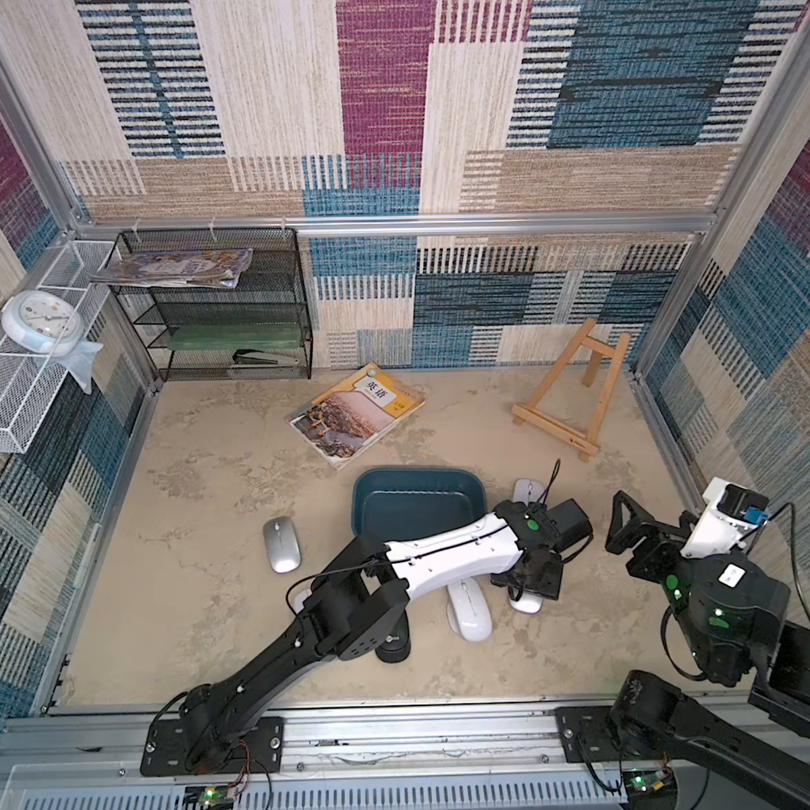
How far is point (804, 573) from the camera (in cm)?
80.2
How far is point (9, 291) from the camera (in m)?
0.79
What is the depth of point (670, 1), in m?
0.72
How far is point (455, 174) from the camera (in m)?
0.90
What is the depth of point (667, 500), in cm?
101.2
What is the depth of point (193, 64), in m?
0.76
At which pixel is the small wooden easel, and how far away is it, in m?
(543, 422), 1.065 m
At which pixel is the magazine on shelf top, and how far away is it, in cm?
(217, 266), 88.7 cm
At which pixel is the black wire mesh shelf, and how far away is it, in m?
(257, 327), 1.138 m
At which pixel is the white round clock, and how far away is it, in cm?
(49, 323), 76.6 cm
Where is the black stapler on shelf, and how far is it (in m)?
(242, 356), 1.115 m
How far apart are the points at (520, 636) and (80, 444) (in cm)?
87.0
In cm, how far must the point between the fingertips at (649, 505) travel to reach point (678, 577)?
12.4
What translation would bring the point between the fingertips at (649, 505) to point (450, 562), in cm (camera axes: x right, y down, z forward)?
-25.7, 6.0, -4.5
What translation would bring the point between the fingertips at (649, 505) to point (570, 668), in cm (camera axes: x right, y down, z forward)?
-3.7, 28.8, 16.7
